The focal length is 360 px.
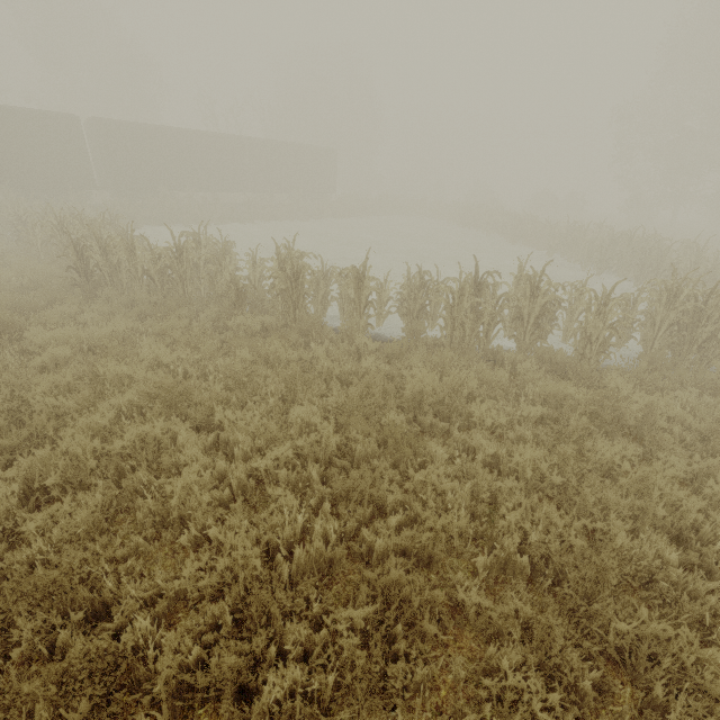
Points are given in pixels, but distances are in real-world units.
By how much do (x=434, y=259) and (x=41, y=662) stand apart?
1908 centimetres

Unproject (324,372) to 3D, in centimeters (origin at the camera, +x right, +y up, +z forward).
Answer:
(-56, -20, 569)

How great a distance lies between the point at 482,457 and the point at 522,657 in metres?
2.22

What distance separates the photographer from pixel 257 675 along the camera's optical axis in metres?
2.54

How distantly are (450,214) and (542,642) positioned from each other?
112ft

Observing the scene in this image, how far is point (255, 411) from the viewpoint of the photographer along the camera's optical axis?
4883 millimetres

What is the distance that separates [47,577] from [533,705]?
3333 mm

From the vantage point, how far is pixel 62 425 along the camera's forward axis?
479cm

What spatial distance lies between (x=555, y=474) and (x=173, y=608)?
12.7 ft

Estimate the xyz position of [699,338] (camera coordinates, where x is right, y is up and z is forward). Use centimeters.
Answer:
(703, 45, 746)

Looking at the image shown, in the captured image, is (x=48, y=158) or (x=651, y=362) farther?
(x=48, y=158)

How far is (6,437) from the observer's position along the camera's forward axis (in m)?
4.25

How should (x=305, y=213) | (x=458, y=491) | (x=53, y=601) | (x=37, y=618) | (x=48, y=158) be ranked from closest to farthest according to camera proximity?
(x=37, y=618) → (x=53, y=601) → (x=458, y=491) → (x=48, y=158) → (x=305, y=213)

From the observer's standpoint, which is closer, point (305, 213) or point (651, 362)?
point (651, 362)

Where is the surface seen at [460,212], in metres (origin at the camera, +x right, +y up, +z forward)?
(8.55, 12.57, 30.58)

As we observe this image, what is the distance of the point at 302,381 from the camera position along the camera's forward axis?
5543 mm

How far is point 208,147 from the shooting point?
25141 millimetres

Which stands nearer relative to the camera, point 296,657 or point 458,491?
point 296,657

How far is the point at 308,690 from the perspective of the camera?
2.31m

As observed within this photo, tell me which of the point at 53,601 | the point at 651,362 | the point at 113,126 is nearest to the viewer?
the point at 53,601
